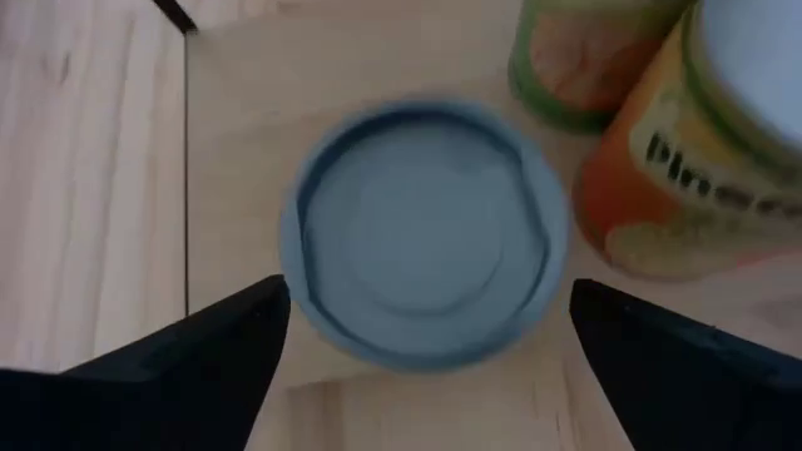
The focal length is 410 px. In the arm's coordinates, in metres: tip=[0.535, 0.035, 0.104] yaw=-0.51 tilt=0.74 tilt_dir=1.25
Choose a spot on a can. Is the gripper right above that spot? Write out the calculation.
Can: at (689, 187)
Spot straight below the gripper: (441, 299)
Offset right in the picture ≈ 0.063 m
Offset up in the picture ≈ 0.023 m
Picture right, in the arm's axes = (cos(yaw), sin(yaw)) = (cos(-0.51), sin(-0.51)) = (0.873, -0.488)
Picture up, in the arm's axes = (-sin(yaw), cos(yaw)) = (0.488, 0.873)
Move = offset right × picture right + offset up × picture up = 0.063 × (0.873, -0.488) + 0.023 × (0.488, 0.873) = (0.066, -0.011) m
New position = tip + move = (0.535, 0.035) + (0.066, -0.011) = (0.601, 0.024) m
Distance to move = √(0.066² + (-0.011)²) = 0.067 m
Lined up (within 0.02 m)? 0.067 ≥ 0.02, so no
